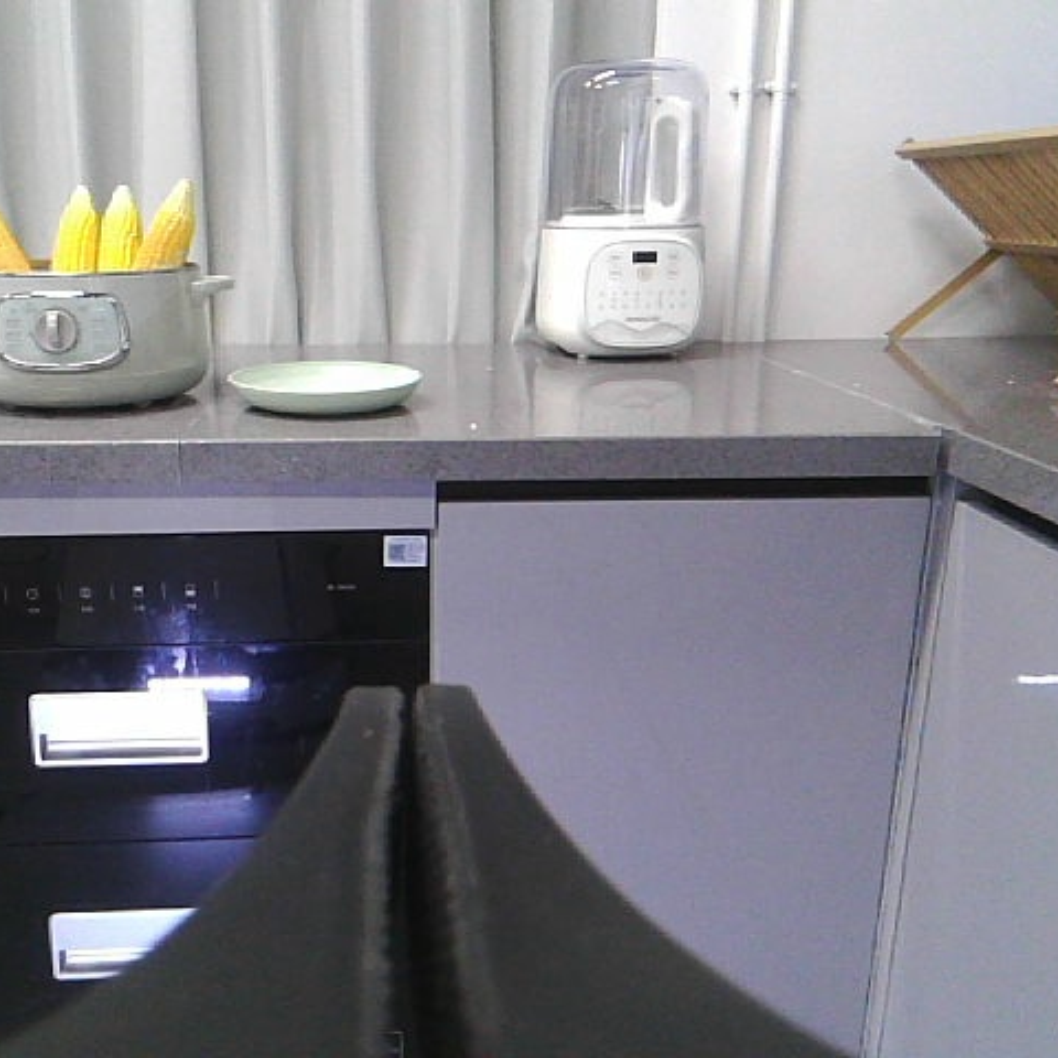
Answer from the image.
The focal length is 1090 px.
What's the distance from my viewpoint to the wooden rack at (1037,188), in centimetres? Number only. 122.2
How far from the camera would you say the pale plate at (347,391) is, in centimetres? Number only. 103.8
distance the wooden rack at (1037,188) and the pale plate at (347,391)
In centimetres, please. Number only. 81.2
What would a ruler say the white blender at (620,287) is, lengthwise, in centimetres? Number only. 36.2
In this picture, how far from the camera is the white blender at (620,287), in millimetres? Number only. 1364
